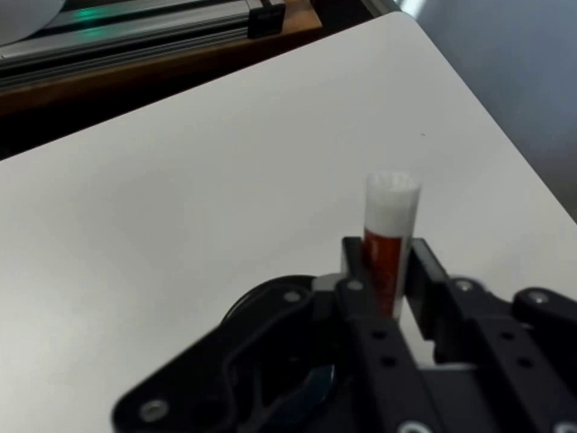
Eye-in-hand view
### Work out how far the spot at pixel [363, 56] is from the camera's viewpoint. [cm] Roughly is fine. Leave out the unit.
46

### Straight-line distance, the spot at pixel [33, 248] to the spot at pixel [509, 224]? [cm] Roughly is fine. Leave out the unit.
41

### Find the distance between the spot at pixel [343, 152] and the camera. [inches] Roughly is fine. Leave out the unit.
16

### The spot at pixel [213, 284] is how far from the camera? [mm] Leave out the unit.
351

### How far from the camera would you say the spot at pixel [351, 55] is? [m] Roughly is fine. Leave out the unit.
0.45

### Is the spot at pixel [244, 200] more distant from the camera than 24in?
no

